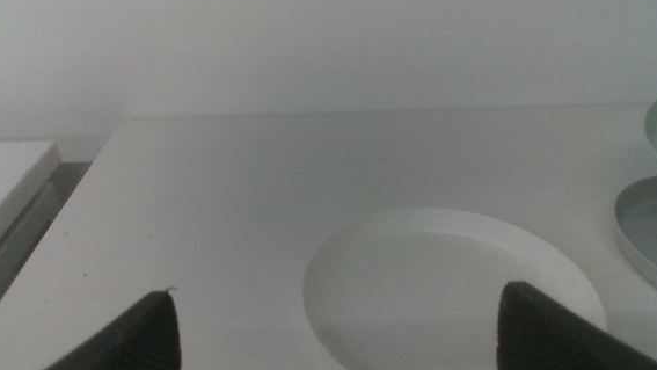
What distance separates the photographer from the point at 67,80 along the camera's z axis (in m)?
0.61

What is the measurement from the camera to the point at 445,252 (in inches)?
15.92

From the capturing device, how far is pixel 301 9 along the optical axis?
579 mm

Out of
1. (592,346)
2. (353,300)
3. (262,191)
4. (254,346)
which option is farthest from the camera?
(262,191)

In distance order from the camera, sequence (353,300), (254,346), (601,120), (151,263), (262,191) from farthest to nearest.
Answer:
(601,120), (262,191), (151,263), (353,300), (254,346)

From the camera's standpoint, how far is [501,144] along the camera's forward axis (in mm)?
565

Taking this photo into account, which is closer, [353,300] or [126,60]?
[353,300]

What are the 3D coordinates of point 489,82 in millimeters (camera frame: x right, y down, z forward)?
(193, -123, 636)

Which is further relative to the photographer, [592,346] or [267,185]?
[267,185]

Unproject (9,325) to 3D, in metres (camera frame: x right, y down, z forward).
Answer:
(-0.211, 0.093, 0.346)

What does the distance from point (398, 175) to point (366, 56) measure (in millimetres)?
173

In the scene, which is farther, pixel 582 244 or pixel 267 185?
pixel 267 185

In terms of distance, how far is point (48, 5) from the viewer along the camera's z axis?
564 millimetres

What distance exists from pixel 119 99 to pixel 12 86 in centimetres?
12.1

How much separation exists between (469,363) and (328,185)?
0.23 meters

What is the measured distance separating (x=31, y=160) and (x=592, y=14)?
2.080 feet

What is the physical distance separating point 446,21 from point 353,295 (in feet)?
1.20

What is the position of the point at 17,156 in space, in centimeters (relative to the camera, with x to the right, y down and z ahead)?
(-33.3, -3.1, 56.2)

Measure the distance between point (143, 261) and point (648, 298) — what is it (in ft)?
1.18

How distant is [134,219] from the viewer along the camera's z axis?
0.45 metres

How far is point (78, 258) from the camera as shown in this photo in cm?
40.7

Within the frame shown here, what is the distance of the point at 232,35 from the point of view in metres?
0.59

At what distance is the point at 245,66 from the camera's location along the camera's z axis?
24.01 inches
